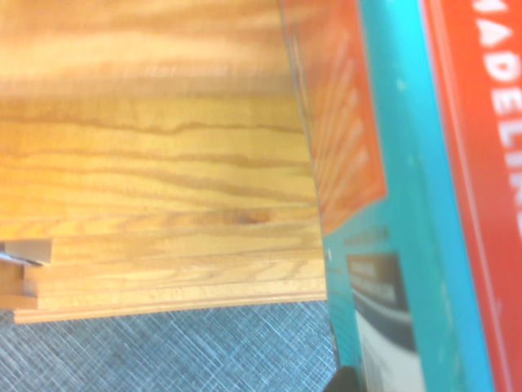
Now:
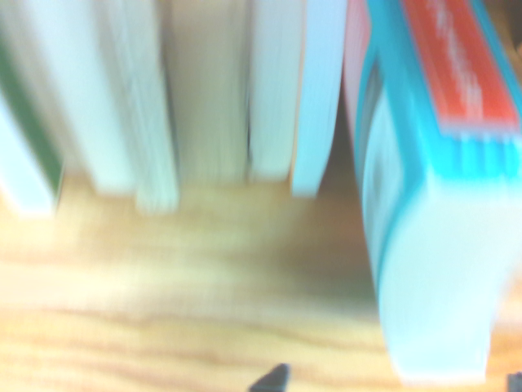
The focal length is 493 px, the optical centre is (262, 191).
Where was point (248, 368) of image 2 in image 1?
[276, 164]
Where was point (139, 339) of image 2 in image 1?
[172, 144]
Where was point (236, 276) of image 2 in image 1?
[161, 41]
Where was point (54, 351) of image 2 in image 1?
[97, 158]
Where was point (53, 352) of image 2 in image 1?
[96, 159]
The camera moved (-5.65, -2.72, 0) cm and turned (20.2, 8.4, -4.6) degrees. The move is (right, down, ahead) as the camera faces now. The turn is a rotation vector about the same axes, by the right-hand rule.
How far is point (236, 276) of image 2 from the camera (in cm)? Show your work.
Match in image 1: (161, 41)
Lens distortion: small
Corrected for the turn = (161, 41) rotated by (-20.2, -8.4, 4.6) degrees = (94, 207)
Disparity in x = 94 - 236 = -142 px
Pixels from centre = 94 - 262 = -168 px
Depth = (focal length * move right - pixels from centre * move ahead) / disparity = (493 * (-5.65) - (-168) * 0) / (-142) = (-2785.45 - 0) / (-142) = -2785.45 / (-142) = 19.6 cm
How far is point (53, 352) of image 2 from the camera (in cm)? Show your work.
Match in image 1: (96, 159)
Lens distortion: small
Corrected for the turn = (96, 159) rotated by (-20.2, -8.4, 4.6) degrees = (-2, 323)
Disparity in x = -2 - 53 = -55 px
Pixels from centre = -2 - 262 = -264 px
Depth = (focal length * move right - pixels from centre * move ahead) / disparity = (493 * (-5.65) - (-264) * 0) / (-55) = (-2785.45 - 0) / (-55) = -2785.45 / (-55) = 50.6 cm
